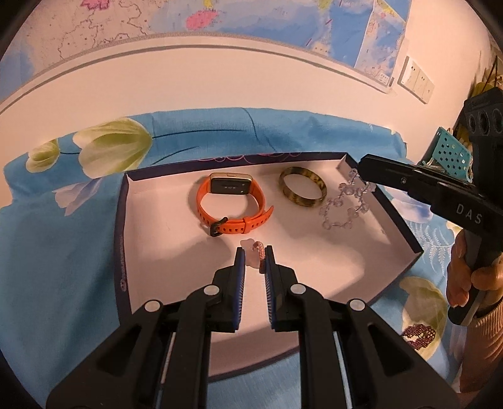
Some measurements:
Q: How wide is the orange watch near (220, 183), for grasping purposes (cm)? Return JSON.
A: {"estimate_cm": 6.6}
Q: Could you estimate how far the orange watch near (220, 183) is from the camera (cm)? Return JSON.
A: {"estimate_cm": 19.2}
